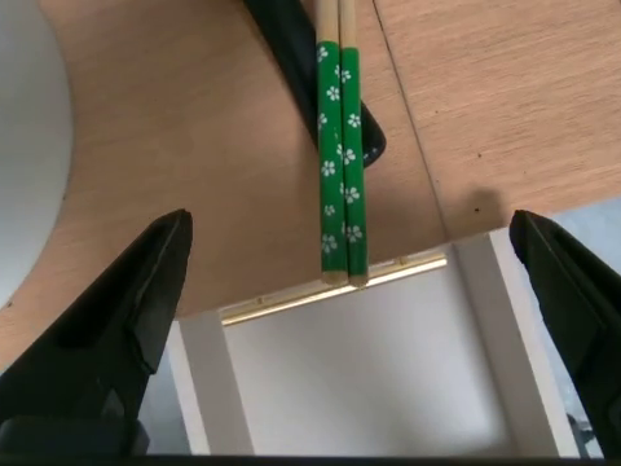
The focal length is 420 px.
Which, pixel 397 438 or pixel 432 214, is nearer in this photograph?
pixel 432 214

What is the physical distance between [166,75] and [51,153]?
49 mm

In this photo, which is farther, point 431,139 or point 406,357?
point 406,357

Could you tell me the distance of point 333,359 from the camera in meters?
0.553

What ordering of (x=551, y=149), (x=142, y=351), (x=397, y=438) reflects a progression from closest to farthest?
1. (x=142, y=351)
2. (x=551, y=149)
3. (x=397, y=438)

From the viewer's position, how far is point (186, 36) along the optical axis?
0.506 feet

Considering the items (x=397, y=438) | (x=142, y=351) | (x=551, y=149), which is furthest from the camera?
(x=397, y=438)

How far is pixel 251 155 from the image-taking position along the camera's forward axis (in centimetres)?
14.8

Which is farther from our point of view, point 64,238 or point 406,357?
point 406,357

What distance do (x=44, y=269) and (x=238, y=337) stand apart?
42.5cm

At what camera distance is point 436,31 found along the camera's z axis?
0.147 meters

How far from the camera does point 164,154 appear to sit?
150 mm

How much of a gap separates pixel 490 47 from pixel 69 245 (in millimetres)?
162

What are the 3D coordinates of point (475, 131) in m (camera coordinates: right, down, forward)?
(0.056, -0.035, 0.142)

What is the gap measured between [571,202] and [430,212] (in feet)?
0.155

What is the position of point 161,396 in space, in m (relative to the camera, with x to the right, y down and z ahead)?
(-0.318, 0.350, 0.911)

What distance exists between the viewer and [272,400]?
1.814ft

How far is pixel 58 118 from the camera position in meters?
0.155

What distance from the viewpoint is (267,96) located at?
149 millimetres

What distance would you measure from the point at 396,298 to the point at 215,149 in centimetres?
43.7

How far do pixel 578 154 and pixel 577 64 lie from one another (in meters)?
0.031

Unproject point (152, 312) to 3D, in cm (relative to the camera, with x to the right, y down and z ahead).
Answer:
(-3.5, 1.8, 9.5)

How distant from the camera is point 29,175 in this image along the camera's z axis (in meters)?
0.146
